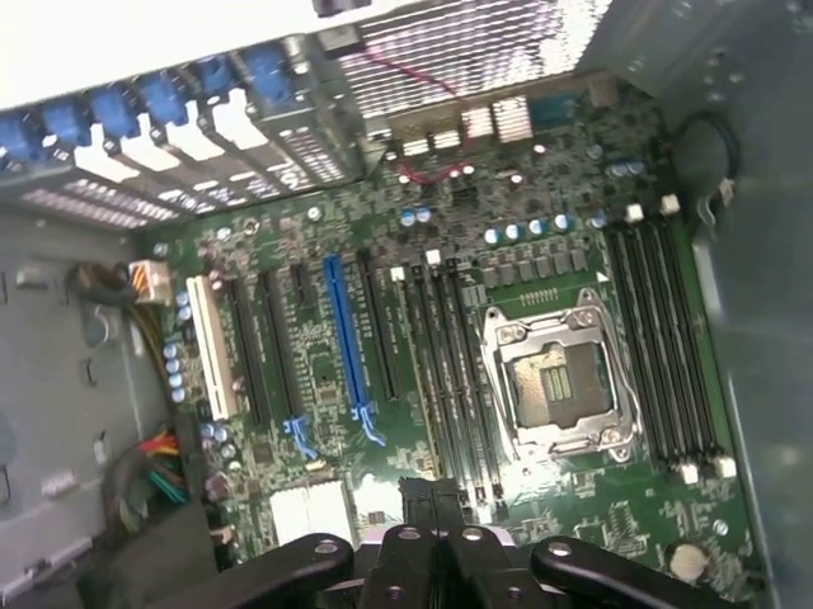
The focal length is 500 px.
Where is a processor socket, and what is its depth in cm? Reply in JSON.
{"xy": [565, 396], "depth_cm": 29.1}
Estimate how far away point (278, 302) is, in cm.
30.3
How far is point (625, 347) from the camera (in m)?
0.290
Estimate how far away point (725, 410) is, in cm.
28.5
